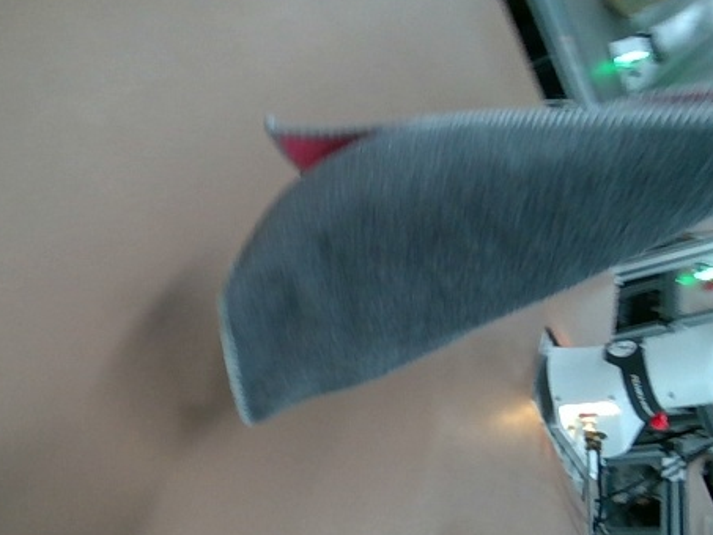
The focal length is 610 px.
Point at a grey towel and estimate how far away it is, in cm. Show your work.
Position in the image: (435, 225)
Opposite edges: (448, 116), (534, 299)
Size in the image = √((534 - 448)² + (299 - 116)²) = 202 px
Actual size ≈ 8.1 cm
Distance = focal length · actual size / size in the image = 610 · 8.1 / 202 = 24.5 cm
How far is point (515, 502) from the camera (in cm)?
81.3
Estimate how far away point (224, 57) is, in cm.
55.2
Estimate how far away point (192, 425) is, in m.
0.443
